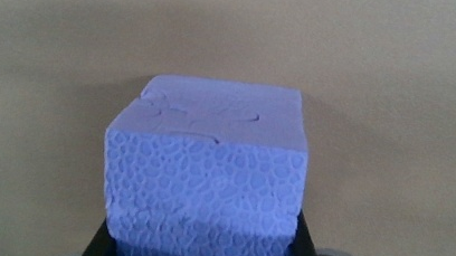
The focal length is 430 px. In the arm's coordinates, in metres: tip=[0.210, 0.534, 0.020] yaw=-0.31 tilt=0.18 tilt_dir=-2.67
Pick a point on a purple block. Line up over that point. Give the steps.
Purple block: pixel (206, 154)
Spot straight below the gripper: (206, 224)
Offset right in the image ≈ 0.006 m
Offset up in the image ≈ 0.043 m
Image right, in the arm's axes = (cos(yaw), sin(yaw)) = (cos(-0.31), sin(-0.31)) = (0.952, -0.305)
Image up, in the arm's axes = (-sin(yaw), cos(yaw)) = (0.305, 0.952)
Move = offset right × image right + offset up × image up = 0.006 × (0.952, -0.305) + 0.043 × (0.305, 0.952) = (0.019, 0.039) m
Goal = tip + move = (0.210, 0.534) + (0.019, 0.039) = (0.229, 0.573) m
Length of the move = √(0.019² + 0.039²) = 0.043 m
Lined up already (within 0.02 m)? 0.043 ≥ 0.02, so no
